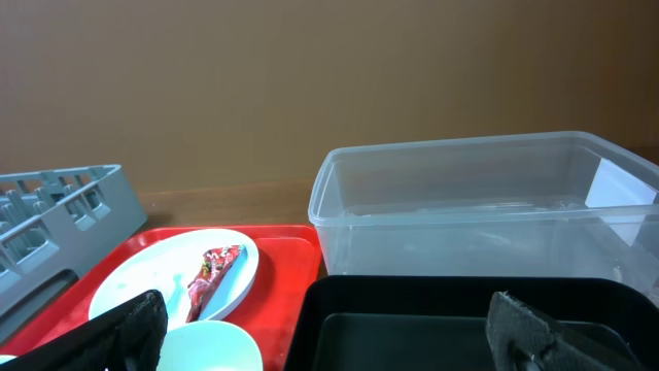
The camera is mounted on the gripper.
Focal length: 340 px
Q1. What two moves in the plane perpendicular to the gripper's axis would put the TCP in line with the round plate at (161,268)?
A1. 21.3 centimetres to the left and 20.2 centimetres down.

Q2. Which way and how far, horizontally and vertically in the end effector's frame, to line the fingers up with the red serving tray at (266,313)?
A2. 6.3 centimetres to the left and 19.2 centimetres down.

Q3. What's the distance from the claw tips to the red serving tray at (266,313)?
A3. Around 27.3 centimetres.

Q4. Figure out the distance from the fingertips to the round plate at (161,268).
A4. Around 39.7 centimetres.

